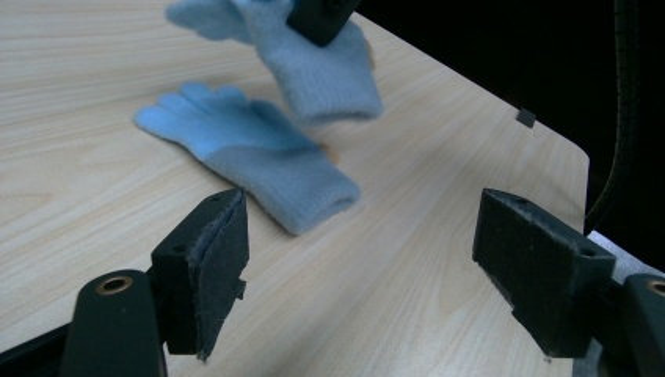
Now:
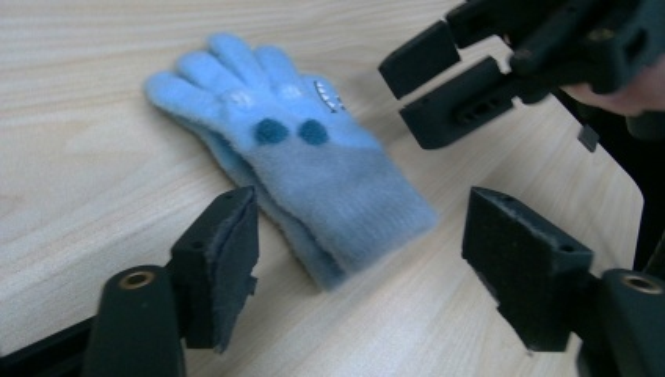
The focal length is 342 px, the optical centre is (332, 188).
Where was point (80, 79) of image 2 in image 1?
[85, 119]
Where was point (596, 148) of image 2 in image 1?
[534, 124]
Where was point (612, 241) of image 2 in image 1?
[562, 187]
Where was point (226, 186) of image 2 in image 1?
[208, 175]
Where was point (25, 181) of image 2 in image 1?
[53, 184]
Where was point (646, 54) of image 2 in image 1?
moved
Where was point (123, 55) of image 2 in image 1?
[115, 101]
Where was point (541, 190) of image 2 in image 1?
[485, 159]
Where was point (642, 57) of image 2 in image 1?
moved
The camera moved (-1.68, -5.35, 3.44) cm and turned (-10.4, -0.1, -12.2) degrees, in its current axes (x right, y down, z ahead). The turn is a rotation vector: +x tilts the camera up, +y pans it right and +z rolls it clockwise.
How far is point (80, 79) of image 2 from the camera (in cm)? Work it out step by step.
Same point in image 1: (85, 119)
Lens distortion: small
With the camera's turn undone = (85, 119) rotated by (10.4, 0.1, 12.2) degrees = (97, -4)
Parallax in y = -4 - 79 = -83 px
Pixels from centre = -4 - 188 = -192 px
Depth = (focal length × move down - pixels from centre × move ahead) / parallax = (342 × (-5.35) - (-192) × 3.44) / (-83) = (-1829.7 - (-660.48)) / (-83) = -1169.22 / (-83) = 14.1 cm
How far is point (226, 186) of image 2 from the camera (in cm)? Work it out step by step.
Same point in image 1: (208, 175)
Lens distortion: small
With the camera's turn undone = (208, 175) rotated by (10.4, 0.1, 12.2) degrees = (217, 85)
Parallax in y = 85 - 186 = -101 px
Pixels from centre = 85 - 188 = -103 px
Depth = (focal length × move down - pixels from centre × move ahead) / parallax = (342 × (-5.35) - (-103) × 3.44) / (-101) = (-1829.7 - (-354.32)) / (-101) = -1475.38 / (-101) = 14.6 cm
